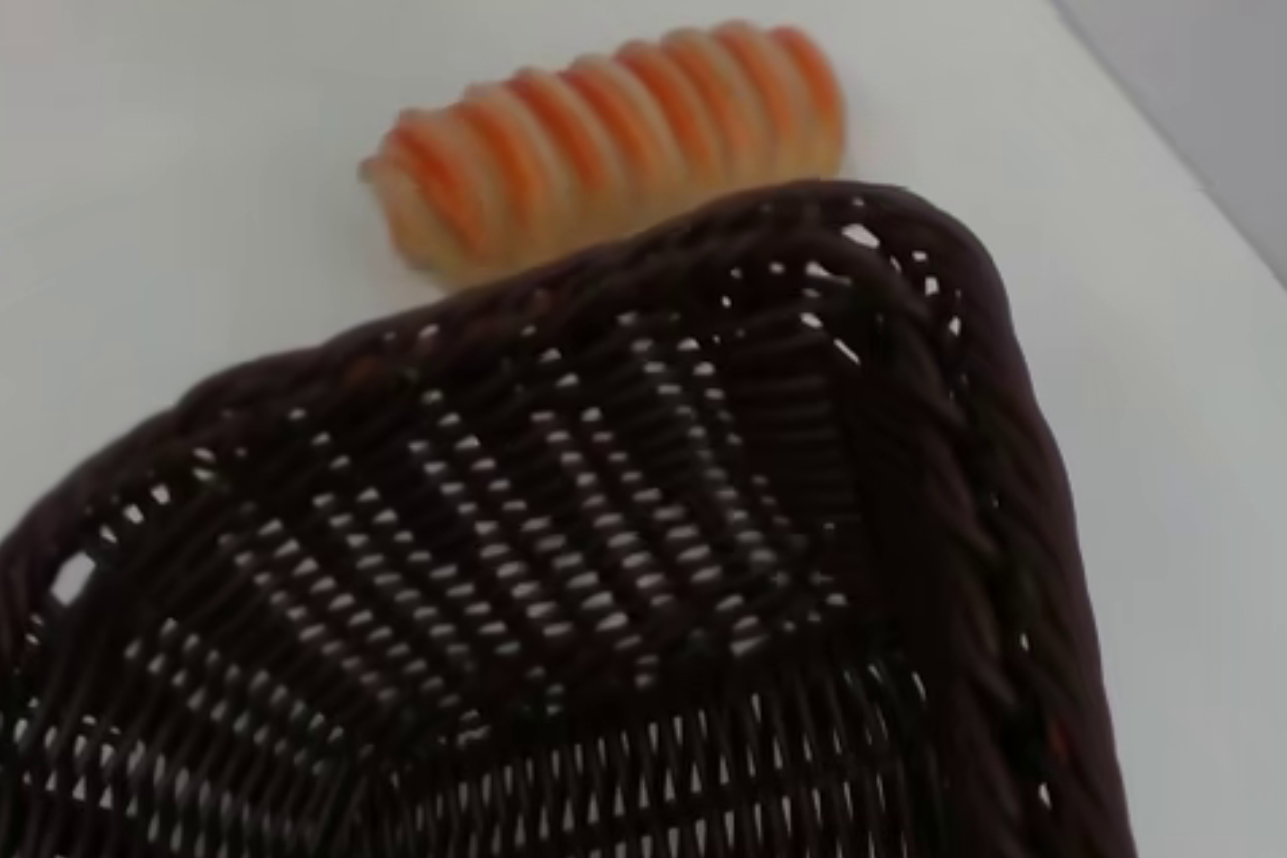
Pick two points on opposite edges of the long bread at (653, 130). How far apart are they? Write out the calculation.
Physical span ≈ 14.3 cm
Endpoints: (382, 212), (834, 77)
Span in the image = √((834 - 382)² + (212 - 77)²) = 472 px
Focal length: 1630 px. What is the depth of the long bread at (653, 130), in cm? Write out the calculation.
Depth = focal length × physical span / span in the image = 1630 × 14.3 / 472 = 49.4 cm
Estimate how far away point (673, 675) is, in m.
0.408
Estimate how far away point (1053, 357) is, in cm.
50.1
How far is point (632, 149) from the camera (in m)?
0.478
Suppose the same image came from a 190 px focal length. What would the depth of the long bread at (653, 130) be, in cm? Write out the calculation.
Depth = focal length × physical span / span in the image = 190 × 14.3 / 472 = 5.8 cm
